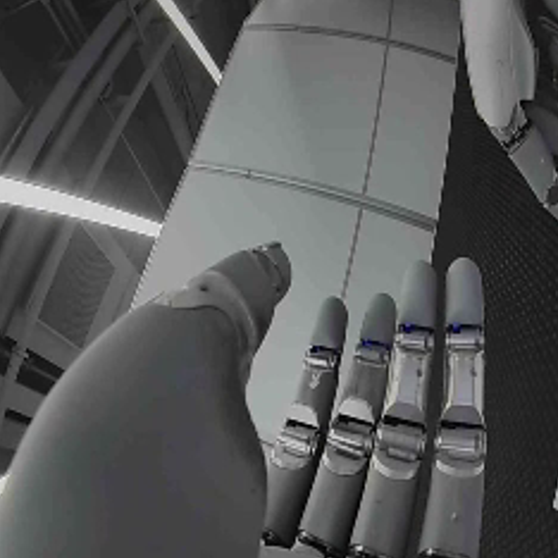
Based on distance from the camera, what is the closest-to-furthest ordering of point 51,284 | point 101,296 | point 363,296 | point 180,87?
point 363,296 → point 51,284 → point 101,296 → point 180,87

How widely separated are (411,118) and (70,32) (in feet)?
9.004

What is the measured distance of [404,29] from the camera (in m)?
1.667

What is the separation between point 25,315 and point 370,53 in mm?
2647

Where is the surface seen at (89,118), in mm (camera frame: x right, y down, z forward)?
(-1536, -1164, 2384)

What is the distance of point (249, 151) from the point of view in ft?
5.121

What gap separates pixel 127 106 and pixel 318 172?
1914mm

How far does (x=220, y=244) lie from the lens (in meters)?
1.404

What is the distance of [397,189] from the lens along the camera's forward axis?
1.362m

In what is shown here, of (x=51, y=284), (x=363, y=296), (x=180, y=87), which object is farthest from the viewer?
(x=180, y=87)

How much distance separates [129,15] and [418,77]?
2481mm

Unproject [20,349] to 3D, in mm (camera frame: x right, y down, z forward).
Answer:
(-1841, 329, 1827)

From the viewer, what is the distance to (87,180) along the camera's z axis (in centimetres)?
224.7

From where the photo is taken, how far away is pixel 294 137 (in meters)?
1.541

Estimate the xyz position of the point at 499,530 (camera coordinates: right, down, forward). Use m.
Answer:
(0.220, 0.175, 0.234)

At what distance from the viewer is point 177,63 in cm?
317.1

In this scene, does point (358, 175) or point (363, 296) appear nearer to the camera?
point (363, 296)

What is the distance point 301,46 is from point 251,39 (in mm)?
322

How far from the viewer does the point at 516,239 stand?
0.351 m

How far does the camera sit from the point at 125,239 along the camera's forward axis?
9.638 feet

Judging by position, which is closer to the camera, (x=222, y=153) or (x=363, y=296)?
(x=363, y=296)

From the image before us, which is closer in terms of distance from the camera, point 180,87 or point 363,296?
point 363,296

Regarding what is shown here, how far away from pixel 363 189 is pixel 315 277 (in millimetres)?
386
